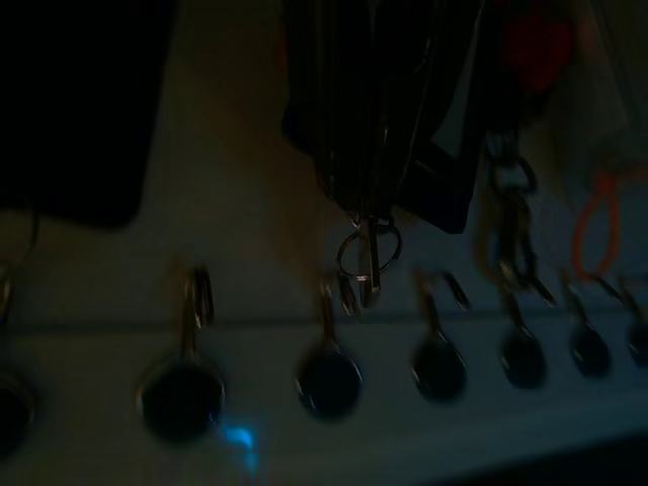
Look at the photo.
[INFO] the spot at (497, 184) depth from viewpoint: 17 cm
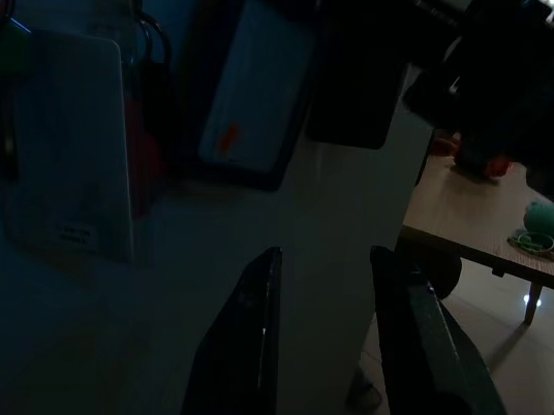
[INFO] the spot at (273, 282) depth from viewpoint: 9 cm
